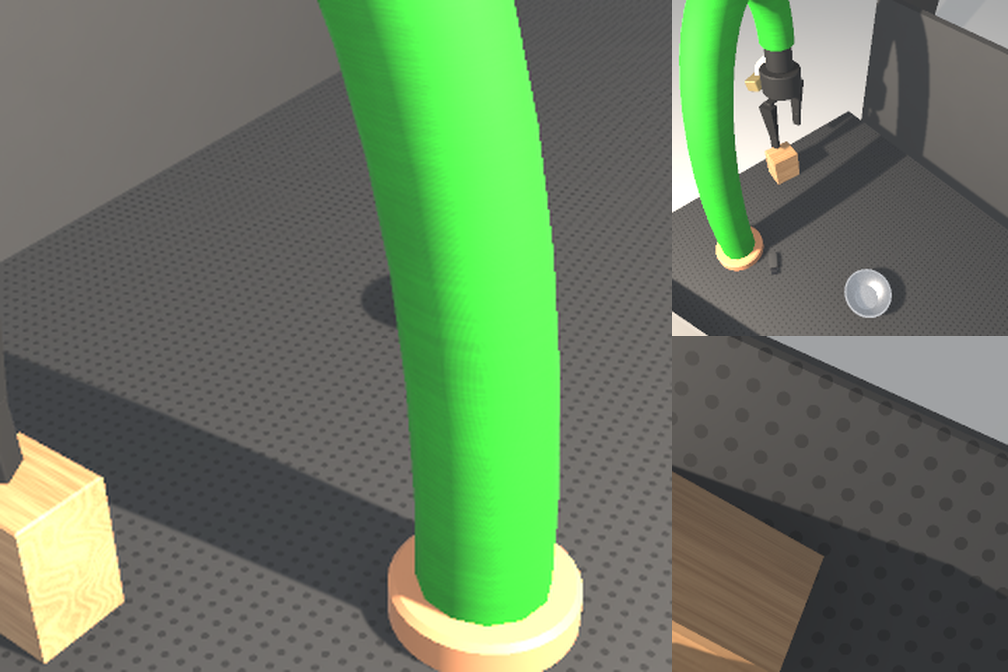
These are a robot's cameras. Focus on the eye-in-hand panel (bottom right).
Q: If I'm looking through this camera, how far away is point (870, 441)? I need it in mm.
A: approximately 197 mm
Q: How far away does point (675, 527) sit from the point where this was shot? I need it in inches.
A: approximately 6.7 in
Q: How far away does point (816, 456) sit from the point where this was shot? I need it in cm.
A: approximately 20.0 cm
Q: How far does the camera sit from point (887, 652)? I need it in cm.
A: approximately 21.2 cm
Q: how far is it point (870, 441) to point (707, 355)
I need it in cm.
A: approximately 5.1 cm
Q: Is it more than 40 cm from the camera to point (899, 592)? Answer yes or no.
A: no
